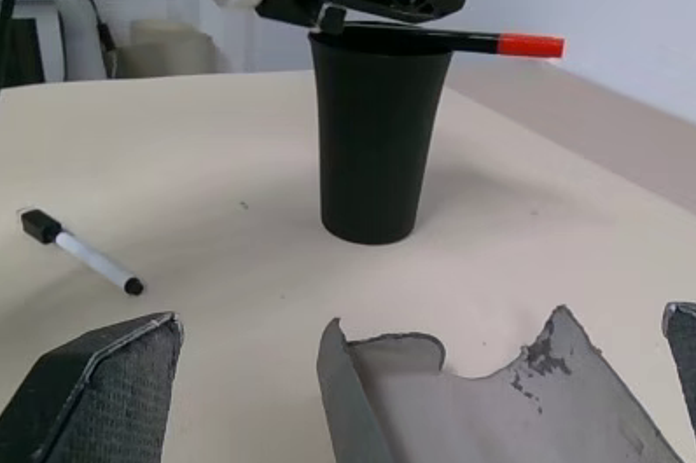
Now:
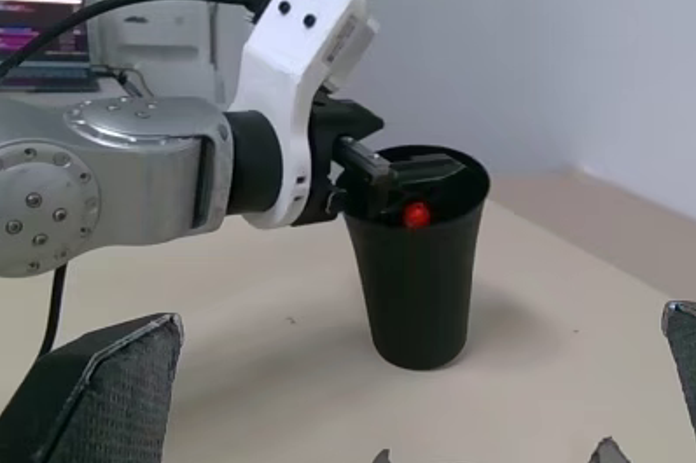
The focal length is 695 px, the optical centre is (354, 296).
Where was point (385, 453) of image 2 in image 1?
[336, 321]
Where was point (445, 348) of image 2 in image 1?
[396, 224]
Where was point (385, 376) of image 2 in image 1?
[335, 249]
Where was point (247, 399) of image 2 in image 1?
[194, 277]
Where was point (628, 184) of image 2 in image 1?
[591, 64]
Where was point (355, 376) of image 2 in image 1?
[307, 254]
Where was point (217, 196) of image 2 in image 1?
moved
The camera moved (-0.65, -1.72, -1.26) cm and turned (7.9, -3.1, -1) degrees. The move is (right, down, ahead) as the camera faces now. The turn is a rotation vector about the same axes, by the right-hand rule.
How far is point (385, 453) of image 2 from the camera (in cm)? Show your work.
Match in image 1: (336, 321)
Lens distortion: small
Corrected for the turn = (336, 321) rotated by (-7.9, 3.1, 1) degrees = (372, 418)
Shift in y = 418 − 453 = -35 px
Pixels from centre = 418 − 296 = 122 px
Depth = (focal length × move down − pixels from centre × move ahead) / shift = (695 × (-1.72) − 122 × (-1.26)) / (-35) = (-1195.4 − (-153.72)) / (-35) = -1041.68 / (-35) = 29.8 cm
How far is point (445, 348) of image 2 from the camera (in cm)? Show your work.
Match in image 1: (396, 224)
Lens distortion: small
Corrected for the turn = (396, 224) rotated by (-7.9, 3.1, 1) degrees = (434, 321)
Shift in y = 321 − 348 = -27 px
Pixels from centre = 321 − 296 = 25 px
Depth = (focal length × move down − pixels from centre × move ahead) / shift = (695 × (-1.72) − 25 × (-1.26)) / (-27) = (-1195.4 − (-31.5)) / (-27) = -1163.9 / (-27) = 43.1 cm
